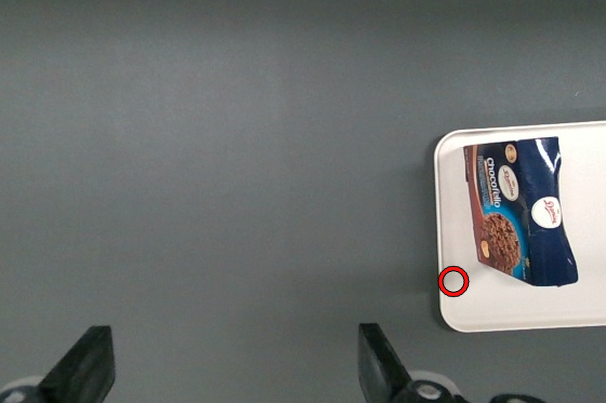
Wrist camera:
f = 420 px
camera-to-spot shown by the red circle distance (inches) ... 19.4
